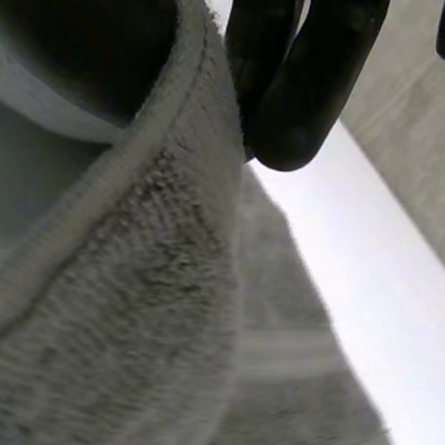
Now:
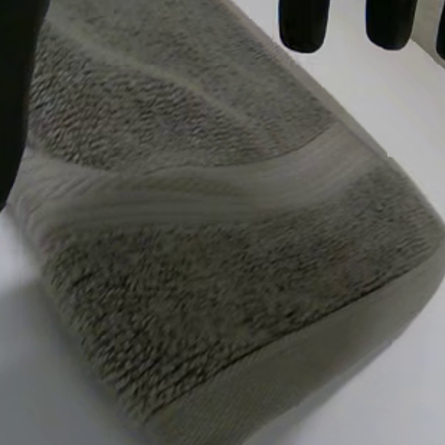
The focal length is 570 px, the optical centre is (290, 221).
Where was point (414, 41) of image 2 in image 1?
[426, 240]
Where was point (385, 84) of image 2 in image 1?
[379, 278]
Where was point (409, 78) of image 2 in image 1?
[407, 275]
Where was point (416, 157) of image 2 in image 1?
[384, 352]
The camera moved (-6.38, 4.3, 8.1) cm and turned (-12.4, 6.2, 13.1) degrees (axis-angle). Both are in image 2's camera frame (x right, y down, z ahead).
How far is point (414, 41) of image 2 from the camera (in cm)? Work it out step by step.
Same point in image 1: (426, 240)
Lens distortion: small
With the camera's turn undone = (426, 240) rotated by (12.4, -6.2, -13.1) degrees = (351, 93)
Disparity in x = 351 - 414 = -63 px
Pixels from centre = 351 - 290 = 61 px
Depth = (focal length * move right - pixels from centre * move ahead) / disparity = (570 * (-6.38) - 61 * 8.1) / (-63) = (-3636.6 - 494.1) / (-63) = -4130.7 / (-63) = 65.6 cm
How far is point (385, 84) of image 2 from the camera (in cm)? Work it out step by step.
Same point in image 1: (379, 278)
Lens distortion: small
With the camera's turn undone = (379, 278) rotated by (12.4, -6.2, -13.1) degrees = (314, 141)
Disparity in x = 314 - 385 = -71 px
Pixels from centre = 314 - 290 = 24 px
Depth = (focal length * move right - pixels from centre * move ahead) / disparity = (570 * (-6.38) - 24 * 8.1) / (-71) = (-3636.6 - 194.4) / (-71) = -3831 / (-71) = 54.0 cm
